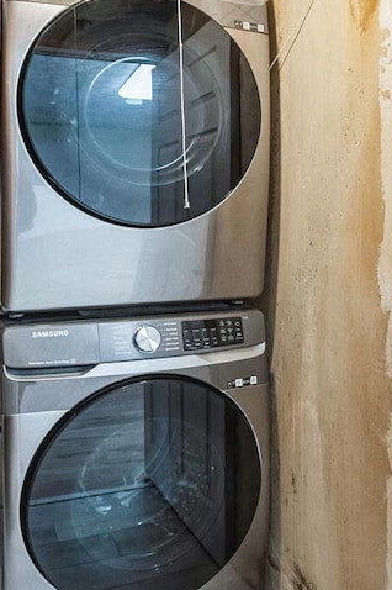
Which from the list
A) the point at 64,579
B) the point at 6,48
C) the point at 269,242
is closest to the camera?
the point at 6,48

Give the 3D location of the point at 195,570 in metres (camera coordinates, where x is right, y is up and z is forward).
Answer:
(0.00, -0.72, 1.59)

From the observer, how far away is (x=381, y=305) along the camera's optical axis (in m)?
1.25

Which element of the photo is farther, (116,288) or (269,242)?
(269,242)

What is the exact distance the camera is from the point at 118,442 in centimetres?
148

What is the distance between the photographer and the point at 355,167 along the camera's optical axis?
4.22 feet

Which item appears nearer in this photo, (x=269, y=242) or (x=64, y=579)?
(x=64, y=579)

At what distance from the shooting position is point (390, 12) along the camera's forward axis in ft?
3.68

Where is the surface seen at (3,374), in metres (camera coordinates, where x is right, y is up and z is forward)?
(-0.46, -0.18, 1.32)

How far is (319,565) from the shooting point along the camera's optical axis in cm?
157

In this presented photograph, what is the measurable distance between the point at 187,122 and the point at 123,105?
18 centimetres

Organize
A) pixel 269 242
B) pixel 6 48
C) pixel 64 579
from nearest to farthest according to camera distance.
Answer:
pixel 6 48 → pixel 64 579 → pixel 269 242

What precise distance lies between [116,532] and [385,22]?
1425mm

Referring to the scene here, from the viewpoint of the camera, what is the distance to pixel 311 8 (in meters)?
1.37

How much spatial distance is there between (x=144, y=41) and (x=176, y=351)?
32.4 inches

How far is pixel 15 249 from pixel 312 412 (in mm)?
894

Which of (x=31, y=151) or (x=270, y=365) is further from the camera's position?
(x=270, y=365)

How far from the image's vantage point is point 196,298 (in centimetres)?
149

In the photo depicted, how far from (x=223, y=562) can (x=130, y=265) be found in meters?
0.86

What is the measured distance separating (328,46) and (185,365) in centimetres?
92

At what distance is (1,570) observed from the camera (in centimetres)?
144

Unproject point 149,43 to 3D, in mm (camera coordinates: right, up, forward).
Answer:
(-124, 674, 1353)

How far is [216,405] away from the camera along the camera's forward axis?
5.04 feet
